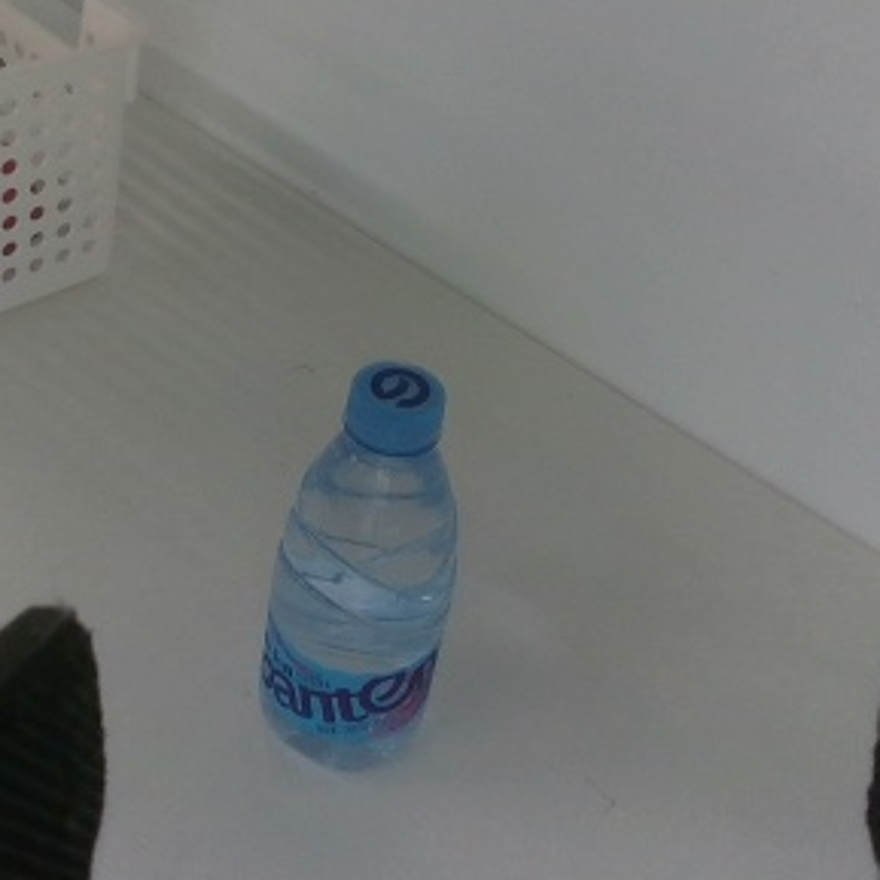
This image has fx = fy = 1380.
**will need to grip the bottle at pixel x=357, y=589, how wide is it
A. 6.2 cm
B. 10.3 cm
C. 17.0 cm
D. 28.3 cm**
A.

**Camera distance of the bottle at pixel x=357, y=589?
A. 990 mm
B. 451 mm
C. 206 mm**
B.

